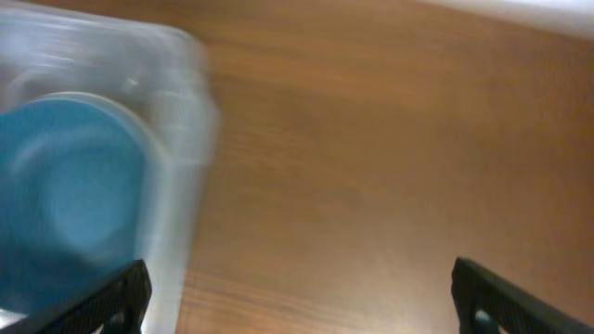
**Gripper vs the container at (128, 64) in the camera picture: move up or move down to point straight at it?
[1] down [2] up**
2

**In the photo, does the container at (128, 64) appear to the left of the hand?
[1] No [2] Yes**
2

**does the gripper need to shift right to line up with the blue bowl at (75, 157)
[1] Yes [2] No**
2

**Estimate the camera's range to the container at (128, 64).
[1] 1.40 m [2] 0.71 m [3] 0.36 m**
3

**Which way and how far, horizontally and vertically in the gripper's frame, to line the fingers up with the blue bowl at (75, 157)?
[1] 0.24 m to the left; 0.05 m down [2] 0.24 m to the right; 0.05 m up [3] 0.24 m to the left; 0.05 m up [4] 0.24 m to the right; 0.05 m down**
1

